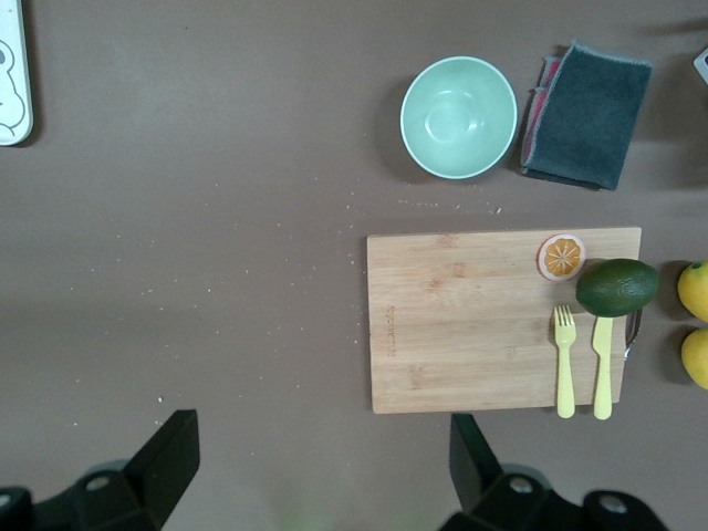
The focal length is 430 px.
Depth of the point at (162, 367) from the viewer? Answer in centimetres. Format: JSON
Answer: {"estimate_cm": 56.5}
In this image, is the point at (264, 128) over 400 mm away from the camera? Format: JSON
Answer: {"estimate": true}
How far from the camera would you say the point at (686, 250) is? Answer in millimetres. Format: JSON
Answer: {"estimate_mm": 527}
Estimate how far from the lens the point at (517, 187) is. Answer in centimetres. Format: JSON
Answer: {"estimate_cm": 50.8}
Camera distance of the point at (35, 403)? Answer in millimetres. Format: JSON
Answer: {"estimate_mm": 578}
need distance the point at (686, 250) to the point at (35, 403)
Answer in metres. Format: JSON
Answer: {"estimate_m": 0.874}
